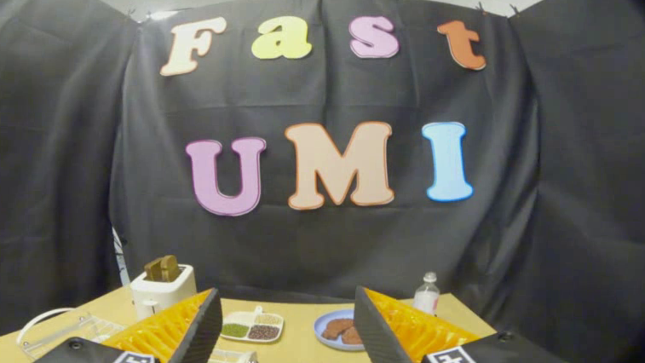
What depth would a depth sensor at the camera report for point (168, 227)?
Measured from the camera, point (168, 227) is 92.2 cm away.
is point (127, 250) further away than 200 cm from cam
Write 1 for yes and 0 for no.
0
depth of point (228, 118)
Point (228, 118) has a depth from the camera of 93.4 cm.
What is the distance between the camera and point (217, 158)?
From where the picture was taken, point (217, 158) is about 92.7 cm away.
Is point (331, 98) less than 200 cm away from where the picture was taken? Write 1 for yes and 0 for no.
1
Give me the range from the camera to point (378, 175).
Point (378, 175) has a depth from the camera of 91.2 cm.
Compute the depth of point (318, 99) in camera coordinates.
The distance between the lens and point (318, 99) is 93.1 cm.
